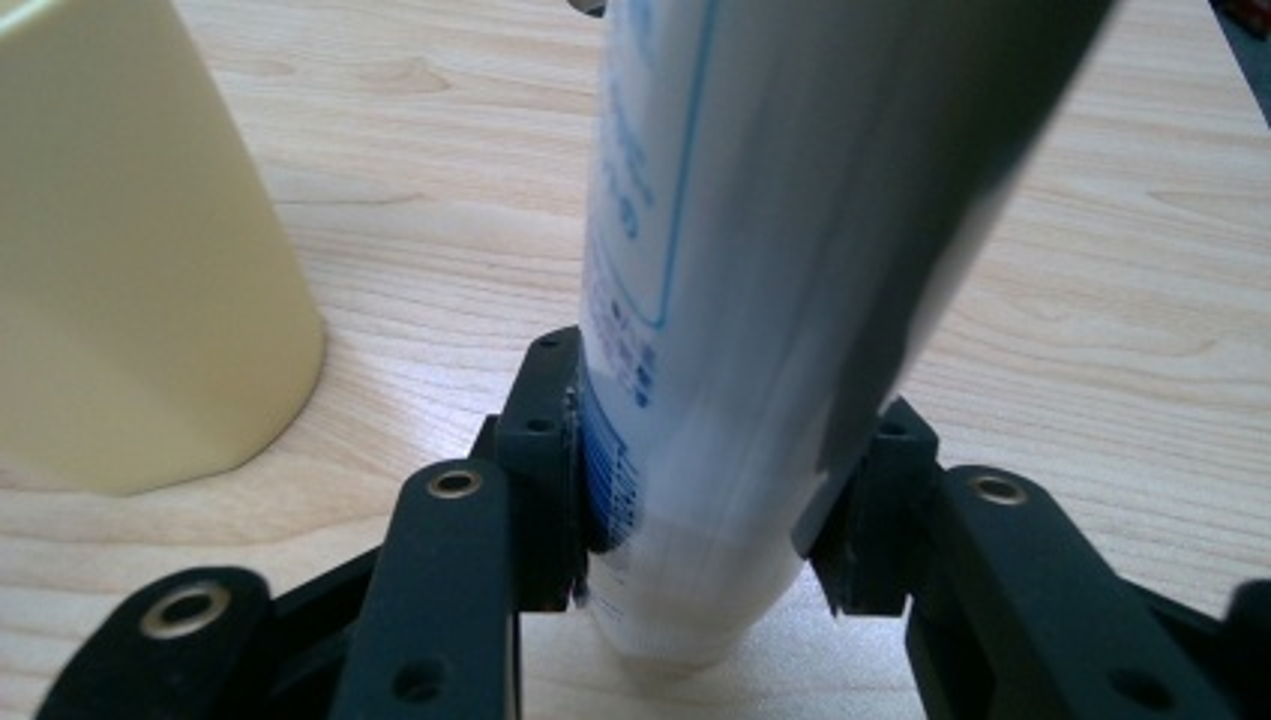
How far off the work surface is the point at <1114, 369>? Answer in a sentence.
Its height is 0.000 m.
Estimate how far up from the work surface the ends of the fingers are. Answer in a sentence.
The tips are 0.046 m up.
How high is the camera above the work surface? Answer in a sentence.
The camera is at 0.141 m.
